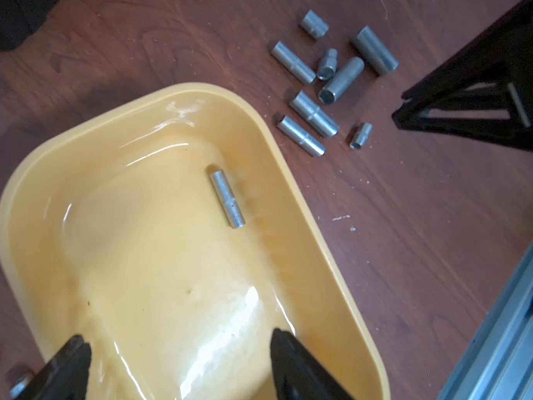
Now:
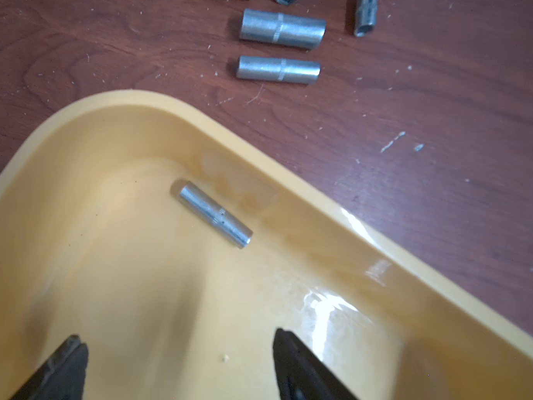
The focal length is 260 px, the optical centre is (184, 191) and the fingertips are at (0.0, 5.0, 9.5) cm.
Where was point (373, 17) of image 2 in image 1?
[362, 142]
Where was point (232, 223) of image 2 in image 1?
[236, 210]
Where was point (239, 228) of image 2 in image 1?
[239, 215]
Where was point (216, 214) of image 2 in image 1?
[229, 199]
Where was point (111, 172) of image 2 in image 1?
[173, 134]
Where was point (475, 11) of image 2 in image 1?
[411, 173]
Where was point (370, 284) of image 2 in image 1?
[300, 287]
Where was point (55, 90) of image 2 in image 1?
[160, 57]
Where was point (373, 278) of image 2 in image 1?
[305, 284]
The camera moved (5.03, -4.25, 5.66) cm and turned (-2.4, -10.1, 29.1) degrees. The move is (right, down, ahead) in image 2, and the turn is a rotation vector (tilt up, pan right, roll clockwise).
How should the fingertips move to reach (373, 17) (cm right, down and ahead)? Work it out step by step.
Match in image 1: (362, 142)
Lens distortion: small
With the camera's turn undone = (362, 142) rotated by (2.4, 10.1, -29.1) degrees = (381, 17)
Parallax in x = 381 - 373 = 8 px, too small to triangulate
Estimated depth ≈ 15.2 cm
Right of the camera ≈ 11.1 cm
Down from the camera ≈ -9.5 cm
Offset = (right, down, depth) - fingertips = (11.1, -9.5, 15.2) - (0.0, 5.0, 9.5) = (11.1, -14.5, 5.7) cm
Between the fingers? no
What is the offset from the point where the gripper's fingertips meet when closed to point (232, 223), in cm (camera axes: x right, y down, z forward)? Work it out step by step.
Match in image 1: (236, 210)
Lens distortion: small
With the camera's turn undone = (236, 210) rotated by (2.4, 10.1, -29.1) degrees = (284, 159)
Parallax in y = 159 - 223 = -64 px
Pixels from centre = 159 - 191 = -32 px
Depth = (focal length · move down - pixels from centre · move ahead) / parallax = (260 · (-4.25) - (-32) · 5.66) / (-64) = (-1105 - (-181.12)) / (-64) = -923.88 / (-64) = 14.4 cm
Right of the camera = (x - centre x) · depth / focal length = (232 - 184) · 14.4 / 260 = 2.7 cm
Down from the camera = (y - centre y) · depth / focal length = (223 - 191) · 14.4 / 260 = 1.8 cm
Offset = (right, down, depth) - fingertips = (2.7, 1.8, 14.4) - (0.0, 5.0, 9.5) = (2.7, -3.2, 4.9) cm
Between the fingers? no
